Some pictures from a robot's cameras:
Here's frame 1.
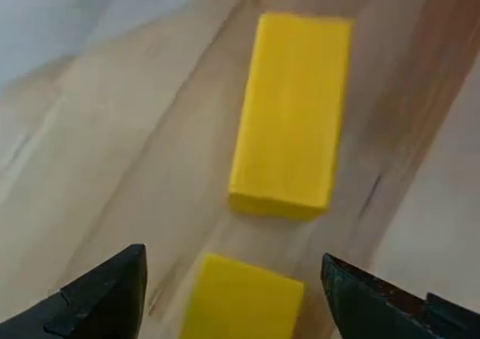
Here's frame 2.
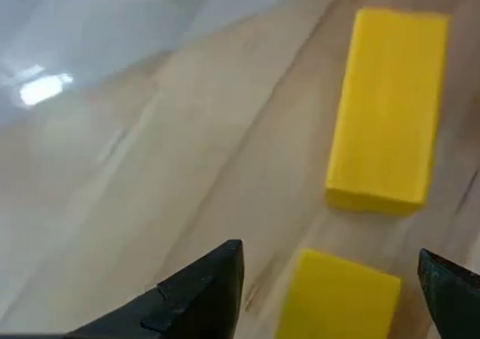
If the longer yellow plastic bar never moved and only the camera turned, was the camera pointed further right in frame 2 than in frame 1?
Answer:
no
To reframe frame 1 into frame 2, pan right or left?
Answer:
left
